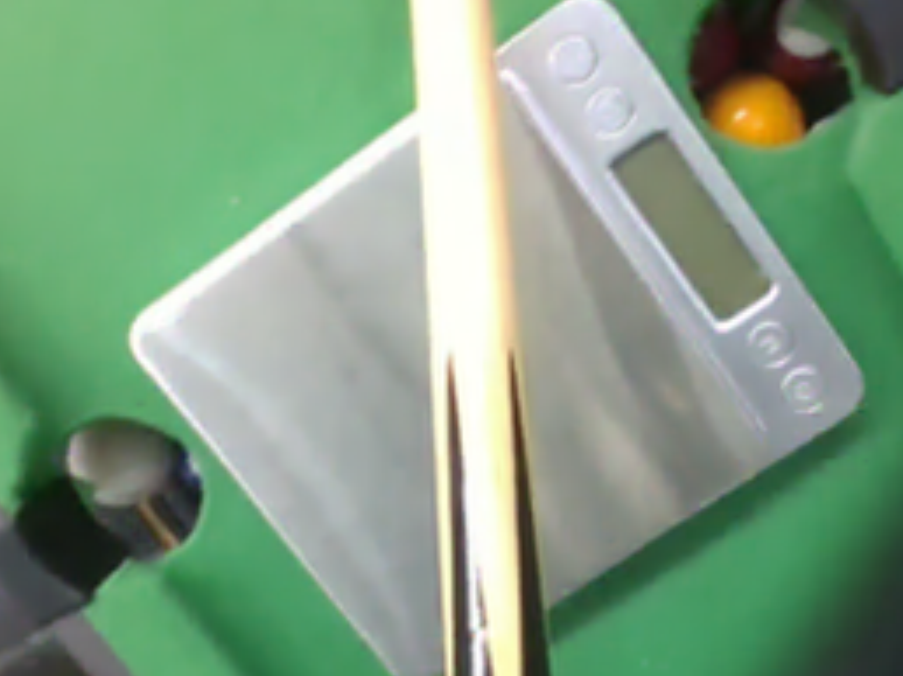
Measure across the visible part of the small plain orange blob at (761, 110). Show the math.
True size ≈ 2.2 cm
Edges: (708, 110), (803, 110)
Size in pixels = 803 - 708 = 95 px
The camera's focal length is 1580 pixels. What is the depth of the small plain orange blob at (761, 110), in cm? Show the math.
Distance = focal length · true size / size in pixels = 1580 · 2.2 / 95 = 36.6 cm
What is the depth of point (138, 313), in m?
0.35
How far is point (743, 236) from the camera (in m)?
0.33
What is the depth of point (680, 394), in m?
0.34
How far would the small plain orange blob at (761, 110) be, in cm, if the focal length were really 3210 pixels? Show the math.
Distance = focal length · true size / size in pixels = 3210 · 2.2 / 95 = 74.3 cm
